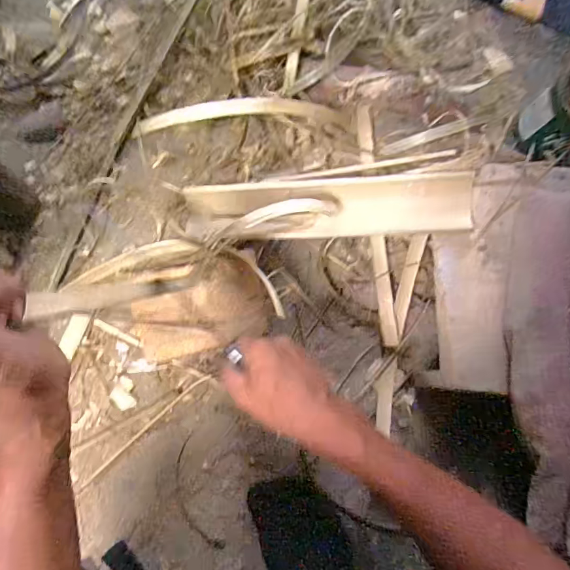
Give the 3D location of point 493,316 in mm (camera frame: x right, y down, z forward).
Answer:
(234, 36, 480)

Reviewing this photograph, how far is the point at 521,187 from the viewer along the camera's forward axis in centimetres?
52.0

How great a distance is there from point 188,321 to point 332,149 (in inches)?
12.69

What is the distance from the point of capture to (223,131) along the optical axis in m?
0.599

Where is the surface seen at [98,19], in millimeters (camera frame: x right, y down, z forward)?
(-275, -389, 602)

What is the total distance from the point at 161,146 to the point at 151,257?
0.527 ft

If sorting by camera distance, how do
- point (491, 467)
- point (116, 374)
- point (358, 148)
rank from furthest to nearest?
1. point (358, 148)
2. point (116, 374)
3. point (491, 467)

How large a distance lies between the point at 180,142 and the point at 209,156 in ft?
0.149

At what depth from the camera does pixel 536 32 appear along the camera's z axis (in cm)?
65.4

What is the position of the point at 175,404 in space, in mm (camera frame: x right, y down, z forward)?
(-142, 154, 521)

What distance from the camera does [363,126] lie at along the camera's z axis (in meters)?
0.613

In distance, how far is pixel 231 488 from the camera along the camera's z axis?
1.673 feet

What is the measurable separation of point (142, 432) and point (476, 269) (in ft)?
1.490

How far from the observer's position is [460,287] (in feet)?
1.618

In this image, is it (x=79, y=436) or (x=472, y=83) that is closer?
(x=79, y=436)

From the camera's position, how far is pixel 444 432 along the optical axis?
1.669ft

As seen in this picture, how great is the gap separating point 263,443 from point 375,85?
49.9 cm

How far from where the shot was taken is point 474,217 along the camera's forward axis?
0.511 metres

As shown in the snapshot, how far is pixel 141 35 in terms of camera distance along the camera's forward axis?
60.5 cm

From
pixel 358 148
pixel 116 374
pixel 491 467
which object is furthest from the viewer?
pixel 358 148

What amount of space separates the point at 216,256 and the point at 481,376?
13.33 inches

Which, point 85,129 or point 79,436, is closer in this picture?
point 79,436

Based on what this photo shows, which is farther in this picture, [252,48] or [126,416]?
[252,48]
